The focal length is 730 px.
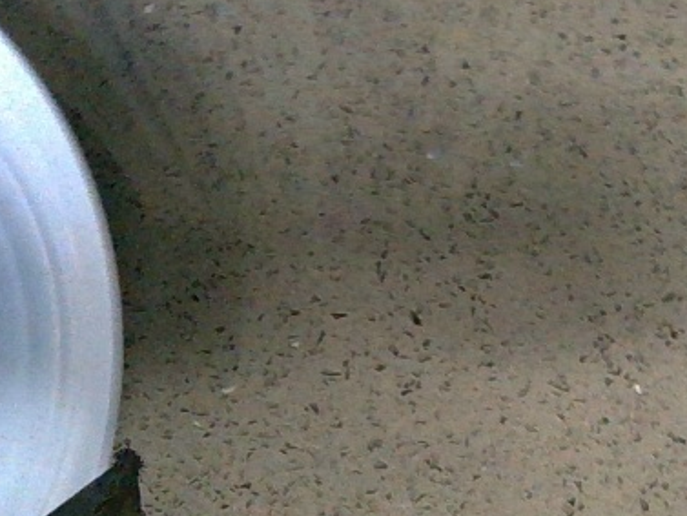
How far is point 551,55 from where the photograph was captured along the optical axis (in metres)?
0.201

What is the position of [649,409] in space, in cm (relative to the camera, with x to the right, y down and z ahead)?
(8.1, 4.0, 18.5)

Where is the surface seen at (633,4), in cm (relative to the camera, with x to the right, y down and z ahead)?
(8.1, -7.0, 20.5)

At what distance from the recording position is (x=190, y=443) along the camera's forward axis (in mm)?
178

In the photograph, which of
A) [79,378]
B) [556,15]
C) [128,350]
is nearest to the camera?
[79,378]

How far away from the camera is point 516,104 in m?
0.198

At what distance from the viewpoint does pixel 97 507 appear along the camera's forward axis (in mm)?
85

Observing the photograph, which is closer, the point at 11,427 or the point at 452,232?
the point at 11,427

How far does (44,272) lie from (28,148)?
0.092 feet

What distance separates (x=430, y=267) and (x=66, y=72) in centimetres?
10.6

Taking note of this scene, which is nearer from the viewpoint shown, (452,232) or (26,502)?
(26,502)

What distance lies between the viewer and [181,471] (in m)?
0.177

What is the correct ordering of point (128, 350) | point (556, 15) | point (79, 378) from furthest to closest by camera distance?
point (556, 15) → point (128, 350) → point (79, 378)

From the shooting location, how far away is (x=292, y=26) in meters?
0.199

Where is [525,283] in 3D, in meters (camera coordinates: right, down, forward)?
(0.048, 0.007, 0.190)

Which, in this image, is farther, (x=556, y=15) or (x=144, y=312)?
(x=556, y=15)

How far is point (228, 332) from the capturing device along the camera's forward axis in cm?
18.3

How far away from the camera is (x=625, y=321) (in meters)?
0.189

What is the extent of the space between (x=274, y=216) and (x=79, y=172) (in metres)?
0.048

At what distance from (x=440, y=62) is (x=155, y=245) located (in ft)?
0.292

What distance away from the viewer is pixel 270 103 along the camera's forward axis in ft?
0.638

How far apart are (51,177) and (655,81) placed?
15.8 cm

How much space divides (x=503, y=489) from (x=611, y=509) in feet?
0.096
